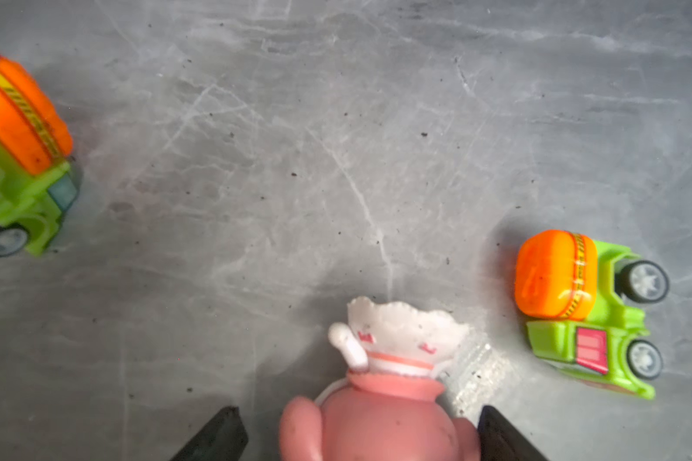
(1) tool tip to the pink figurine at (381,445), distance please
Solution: approx 2.7 cm
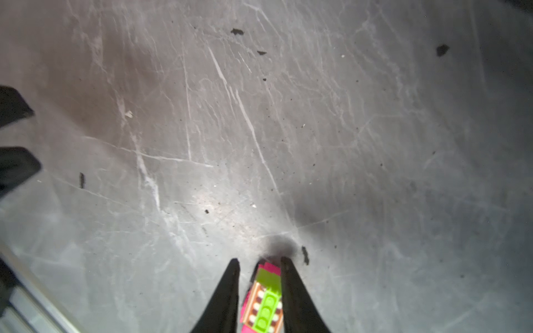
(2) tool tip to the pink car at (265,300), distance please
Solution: approx 3.8 cm
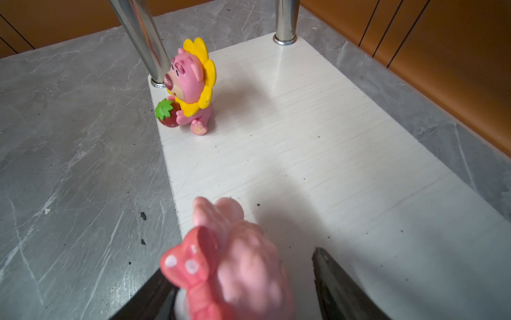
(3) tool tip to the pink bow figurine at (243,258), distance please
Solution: approx 3.5 cm
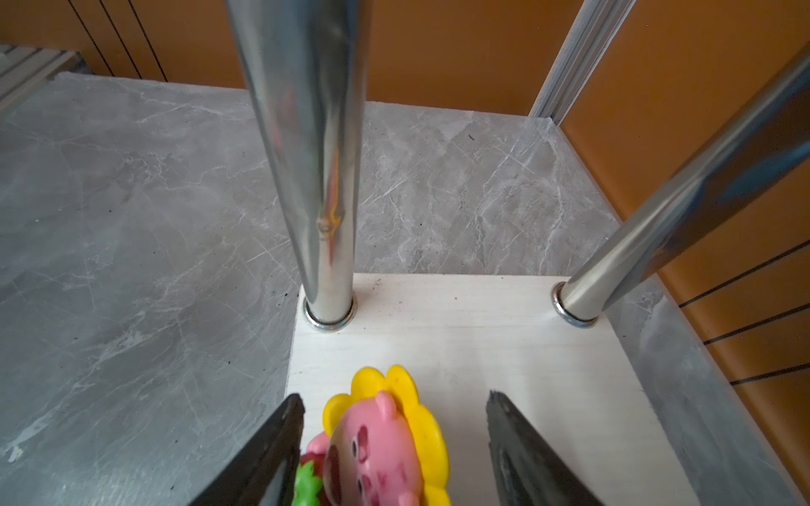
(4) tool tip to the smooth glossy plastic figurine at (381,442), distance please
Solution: approx 1.0 cm
